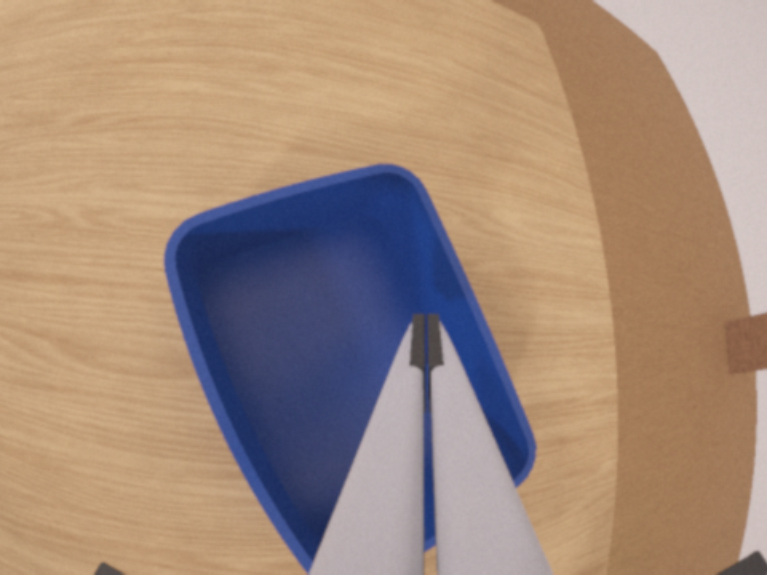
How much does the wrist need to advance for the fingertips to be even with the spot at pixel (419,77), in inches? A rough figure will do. 7 inches.
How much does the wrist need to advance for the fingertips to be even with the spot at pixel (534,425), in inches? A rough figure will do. 2 inches.
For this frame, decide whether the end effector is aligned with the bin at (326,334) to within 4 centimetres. No.
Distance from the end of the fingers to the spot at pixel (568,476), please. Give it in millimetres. 185 millimetres.
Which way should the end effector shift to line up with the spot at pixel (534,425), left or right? Right.
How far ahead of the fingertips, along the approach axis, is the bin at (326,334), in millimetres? 32 millimetres.
